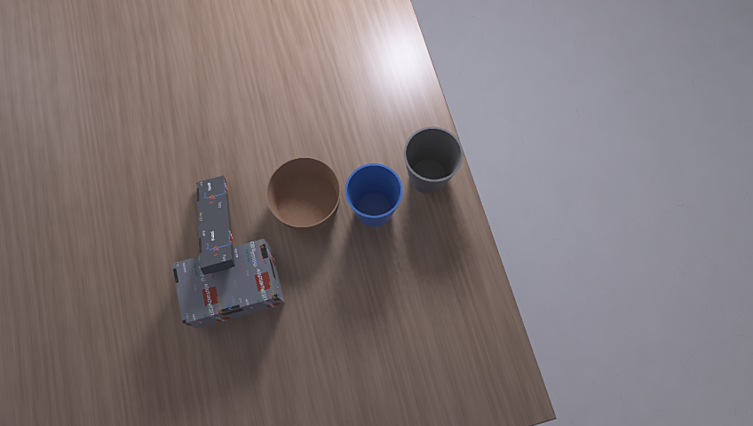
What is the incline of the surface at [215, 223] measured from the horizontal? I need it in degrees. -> About 28°.
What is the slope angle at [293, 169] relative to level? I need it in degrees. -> About 83°.
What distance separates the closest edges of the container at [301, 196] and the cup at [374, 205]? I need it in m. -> About 0.013 meters.
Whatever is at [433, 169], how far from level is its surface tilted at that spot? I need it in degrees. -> About 0°.
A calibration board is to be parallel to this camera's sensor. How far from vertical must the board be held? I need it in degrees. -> About 73°.
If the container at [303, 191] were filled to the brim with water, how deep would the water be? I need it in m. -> About 0.046 meters.
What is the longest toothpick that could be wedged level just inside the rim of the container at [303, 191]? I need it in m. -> About 0.100 meters.
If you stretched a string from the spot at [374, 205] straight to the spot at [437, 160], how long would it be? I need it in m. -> About 0.117 meters.
